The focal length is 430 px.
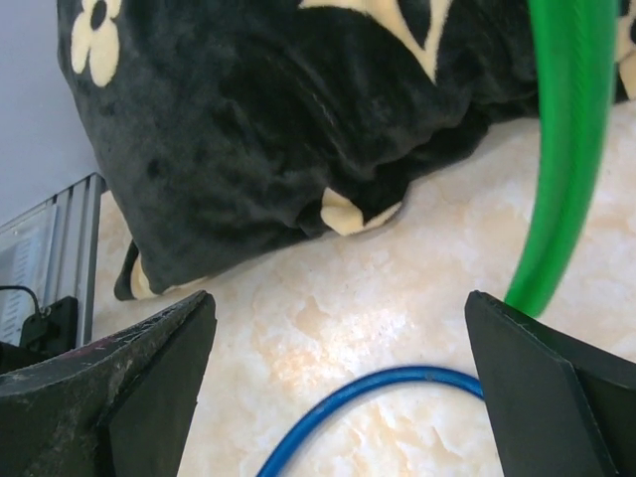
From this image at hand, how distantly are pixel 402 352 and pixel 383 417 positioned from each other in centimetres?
4.9

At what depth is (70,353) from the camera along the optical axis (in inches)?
3.78

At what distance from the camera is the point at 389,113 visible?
0.322 m

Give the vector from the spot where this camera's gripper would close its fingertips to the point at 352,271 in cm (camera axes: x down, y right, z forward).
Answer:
(0.8, 2.1, 22.8)

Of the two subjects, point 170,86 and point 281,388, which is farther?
point 281,388

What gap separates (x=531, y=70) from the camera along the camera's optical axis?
0.309 m

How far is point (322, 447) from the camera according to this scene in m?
0.311

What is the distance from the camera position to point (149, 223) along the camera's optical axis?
377mm

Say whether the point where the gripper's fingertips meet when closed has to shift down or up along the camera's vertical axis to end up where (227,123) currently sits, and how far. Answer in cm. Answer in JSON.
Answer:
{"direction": "up", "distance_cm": 10.6}

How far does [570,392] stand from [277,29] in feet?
0.953

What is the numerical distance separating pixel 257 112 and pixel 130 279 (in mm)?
245

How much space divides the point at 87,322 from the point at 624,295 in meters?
0.516

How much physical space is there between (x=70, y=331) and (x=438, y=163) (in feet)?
1.393

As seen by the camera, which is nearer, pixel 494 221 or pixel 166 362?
pixel 166 362

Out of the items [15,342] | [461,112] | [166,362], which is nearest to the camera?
[166,362]

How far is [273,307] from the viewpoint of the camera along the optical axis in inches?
15.51

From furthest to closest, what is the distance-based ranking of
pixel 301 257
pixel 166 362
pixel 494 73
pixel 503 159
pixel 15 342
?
pixel 15 342 > pixel 301 257 > pixel 503 159 > pixel 494 73 > pixel 166 362

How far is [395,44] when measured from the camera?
29.6 cm

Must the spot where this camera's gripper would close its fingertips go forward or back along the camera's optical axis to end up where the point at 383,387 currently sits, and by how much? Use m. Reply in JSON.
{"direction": "forward", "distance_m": 0.165}

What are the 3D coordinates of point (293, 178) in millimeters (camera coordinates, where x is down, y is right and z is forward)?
(-49, -19, 356)

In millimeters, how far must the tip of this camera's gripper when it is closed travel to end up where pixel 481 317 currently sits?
46

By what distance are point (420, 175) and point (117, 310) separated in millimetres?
351

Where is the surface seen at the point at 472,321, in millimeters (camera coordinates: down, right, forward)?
(28, 52, 139)

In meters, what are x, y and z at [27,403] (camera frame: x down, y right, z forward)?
(0.024, -0.041, 0.064)

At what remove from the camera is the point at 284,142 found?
0.333m

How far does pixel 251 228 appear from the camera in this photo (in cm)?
39.2

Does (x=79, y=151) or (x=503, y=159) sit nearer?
(x=503, y=159)
